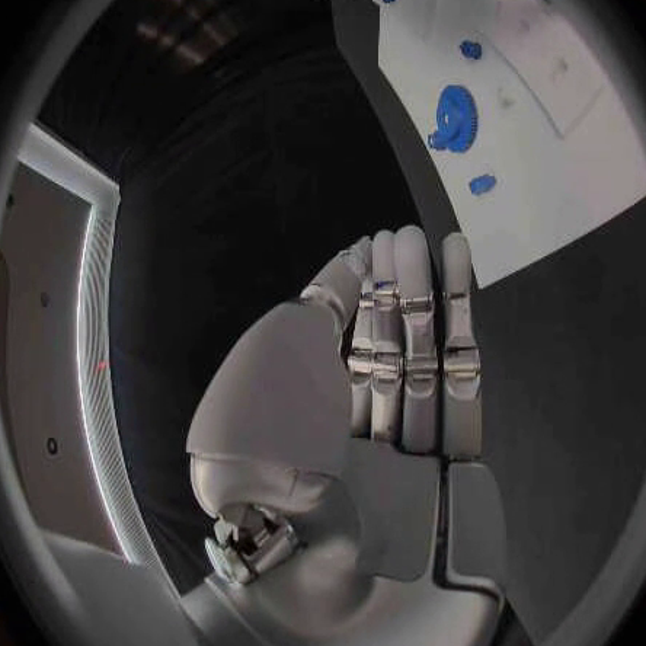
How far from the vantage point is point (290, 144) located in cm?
65.5

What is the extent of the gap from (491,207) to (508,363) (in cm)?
15.1

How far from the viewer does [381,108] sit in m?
0.324

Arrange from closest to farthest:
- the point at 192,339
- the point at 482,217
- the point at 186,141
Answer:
the point at 482,217, the point at 192,339, the point at 186,141

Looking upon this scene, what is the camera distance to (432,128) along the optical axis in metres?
0.190

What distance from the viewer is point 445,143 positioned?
0.515ft

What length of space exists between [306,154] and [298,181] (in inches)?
3.83

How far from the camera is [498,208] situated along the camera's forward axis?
0.434 ft

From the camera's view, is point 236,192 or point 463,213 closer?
point 463,213

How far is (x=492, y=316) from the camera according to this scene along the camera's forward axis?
0.195 m

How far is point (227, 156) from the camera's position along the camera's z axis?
28.89 inches

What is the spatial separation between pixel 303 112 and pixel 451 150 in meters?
0.776

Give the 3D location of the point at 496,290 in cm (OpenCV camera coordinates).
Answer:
(20.8, -3.2, 17.7)

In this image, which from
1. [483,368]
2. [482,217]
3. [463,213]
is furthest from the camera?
[483,368]

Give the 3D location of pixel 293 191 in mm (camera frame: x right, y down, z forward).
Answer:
(-111, -376, 640)

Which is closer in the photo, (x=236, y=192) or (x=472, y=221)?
(x=472, y=221)

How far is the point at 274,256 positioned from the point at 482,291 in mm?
598

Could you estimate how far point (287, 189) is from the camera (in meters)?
0.646

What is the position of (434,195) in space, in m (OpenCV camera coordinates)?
(0.186, -0.174, 0.271)

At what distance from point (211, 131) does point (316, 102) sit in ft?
1.981

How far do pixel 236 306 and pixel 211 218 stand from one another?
1.141ft

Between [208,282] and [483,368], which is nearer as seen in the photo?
[483,368]

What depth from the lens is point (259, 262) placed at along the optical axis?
0.653m
